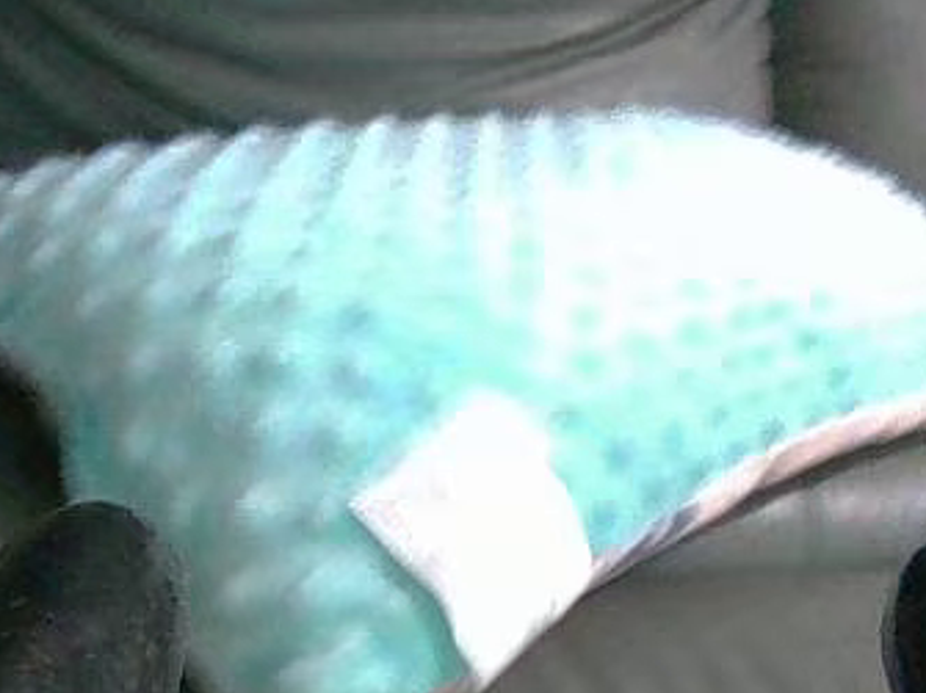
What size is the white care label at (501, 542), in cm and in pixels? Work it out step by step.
Physical size ~ 5.5 cm
Endpoints: (425, 437), (555, 616)
Size in pixels = sqrt((555 - 425)**2 + (616 - 437)**2) = 221 px
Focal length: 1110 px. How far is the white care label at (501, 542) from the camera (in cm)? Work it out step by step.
Distance = focal length * physical size / size in pixels = 1110 * 5.5 / 221 = 27.6 cm
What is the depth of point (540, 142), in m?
0.41
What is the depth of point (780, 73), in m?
0.77
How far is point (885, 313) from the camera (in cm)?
44.1
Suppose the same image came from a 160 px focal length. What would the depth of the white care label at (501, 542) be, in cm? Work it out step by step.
Distance = focal length * physical size / size in pixels = 160 * 5.5 / 221 = 4.0 cm
